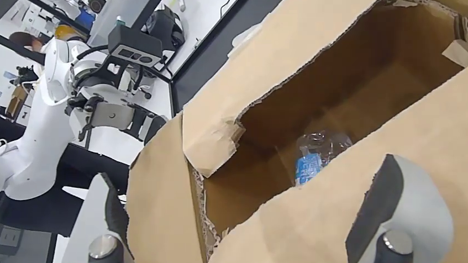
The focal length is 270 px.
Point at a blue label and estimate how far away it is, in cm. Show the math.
Location: (308, 164)
Opposite edges: (295, 174), (321, 161)
Size in pixels = √((321 − 295)² + (174 − 161)²) = 29 px
Real size ≈ 3.1 cm
Distance = focal length × real size / size in pixels = 270 × 3.1 / 29 = 28.9 cm
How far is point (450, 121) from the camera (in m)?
0.122
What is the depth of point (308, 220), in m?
0.156
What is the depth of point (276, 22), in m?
0.248
